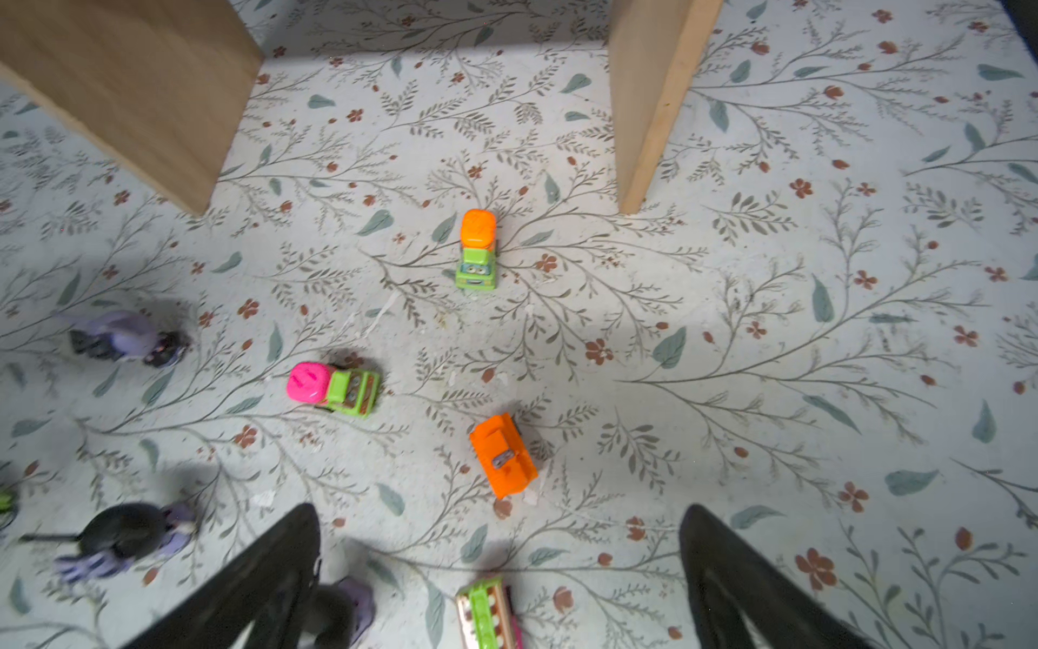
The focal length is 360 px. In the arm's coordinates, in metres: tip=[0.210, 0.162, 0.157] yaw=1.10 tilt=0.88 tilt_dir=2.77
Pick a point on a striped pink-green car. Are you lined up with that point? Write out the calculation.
Striped pink-green car: pixel (485, 613)
Going straight down, the gripper lands at: (523, 499)
Offset right in the picture ≈ -0.019 m
Offset up in the picture ≈ -0.048 m
Picture right, in the arm's axes = (cos(yaw), sin(yaw)) = (cos(1.10), sin(1.10)) = (0.454, 0.891)
Picture up, in the arm's axes = (-sin(yaw), cos(yaw)) = (-0.891, 0.454)
Move = offset right × picture right + offset up × picture up = -0.019 × (0.454, 0.891) + (-0.048) × (-0.891, 0.454) = (0.034, -0.039) m
Target = tip + move = (0.210, 0.162) + (0.034, -0.039) = (0.244, 0.123) m
Distance to move = √(0.034² + (-0.039)²) = 0.052 m
Lined up (within 0.02 m)? 0.052 ≥ 0.02, so no
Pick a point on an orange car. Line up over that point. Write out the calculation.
Orange car: pixel (502, 455)
Going straight down, the gripper lands at: (523, 499)
Offset right in the picture ≈ -0.010 m
Offset up in the picture ≈ 0.023 m
Picture right, in the arm's axes = (cos(yaw), sin(yaw)) = (cos(1.10), sin(1.10)) = (0.454, 0.891)
Picture up, in the arm's axes = (-sin(yaw), cos(yaw)) = (-0.891, 0.454)
Move = offset right × picture right + offset up × picture up = -0.010 × (0.454, 0.891) + 0.023 × (-0.891, 0.454) = (-0.025, 0.002) m
Target = tip + move = (0.210, 0.162) + (-0.025, 0.002) = (0.185, 0.164) m
Distance to move = √((-0.025)² + 0.002²) = 0.025 m
Lined up before the move (within 0.02 m)? 0.025 ≥ 0.02, so no
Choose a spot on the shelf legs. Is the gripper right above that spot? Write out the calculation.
Shelf legs: pixel (651, 101)
Going straight down, the gripper lands at: (523, 499)
Offset right in the picture ≈ 0.086 m
Offset up in the picture ≈ 0.203 m
Picture right, in the arm's axes = (cos(yaw), sin(yaw)) = (cos(1.10), sin(1.10)) = (0.454, 0.891)
Picture up, in the arm's axes = (-sin(yaw), cos(yaw)) = (-0.891, 0.454)
Move = offset right × picture right + offset up × picture up = 0.086 × (0.454, 0.891) + 0.203 × (-0.891, 0.454) = (-0.142, 0.169) m
Target = tip + move = (0.210, 0.162) + (-0.142, 0.169) = (0.068, 0.331) m
Distance to move = √((-0.142)² + 0.169²) = 0.221 m
Lined up (within 0.02 m)? 0.221 ≥ 0.02, so no
